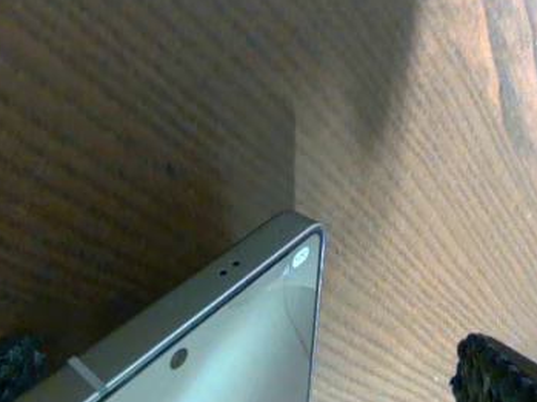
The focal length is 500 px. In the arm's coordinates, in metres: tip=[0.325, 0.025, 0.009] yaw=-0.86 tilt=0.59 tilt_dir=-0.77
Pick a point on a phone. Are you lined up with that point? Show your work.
Phone: pixel (186, 391)
Spot straight below the gripper: (225, 342)
Offset right in the picture ≈ -0.010 m
Offset up in the picture ≈ -0.007 m
Picture right, in the arm's axes = (cos(yaw), sin(yaw)) = (cos(-0.86), sin(-0.86)) = (0.652, -0.758)
Picture up, in the arm's axes = (-sin(yaw), cos(yaw)) = (0.758, 0.652)
Move = offset right × picture right + offset up × picture up = -0.010 × (0.652, -0.758) + (-0.007) × (0.758, 0.652) = (-0.012, 0.003) m
Goal = tip + move = (0.325, 0.025) + (-0.012, 0.003) = (0.313, 0.028) m
Distance to move = √((-0.012)² + 0.003²) = 0.012 m
Lined up (within 0.02 m)? 0.012 < 0.02, so yes
